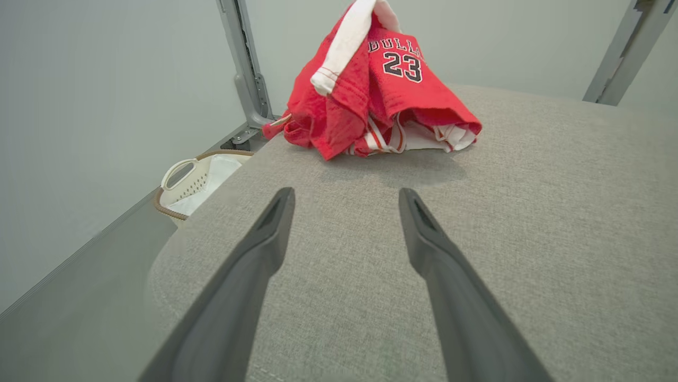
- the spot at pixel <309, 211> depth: 231 millimetres
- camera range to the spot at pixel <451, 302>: 66 millimetres
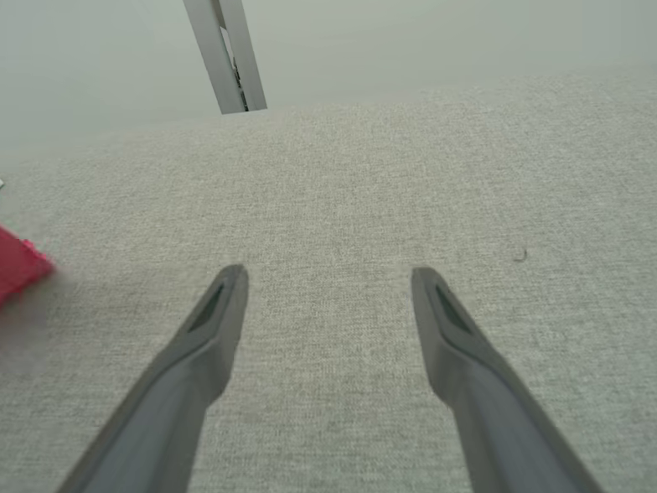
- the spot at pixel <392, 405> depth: 141 millimetres
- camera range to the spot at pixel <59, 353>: 173 millimetres
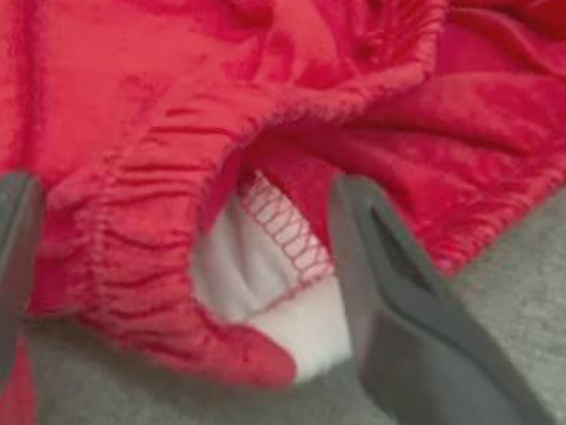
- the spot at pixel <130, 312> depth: 105 millimetres
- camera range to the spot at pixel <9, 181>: 96 millimetres
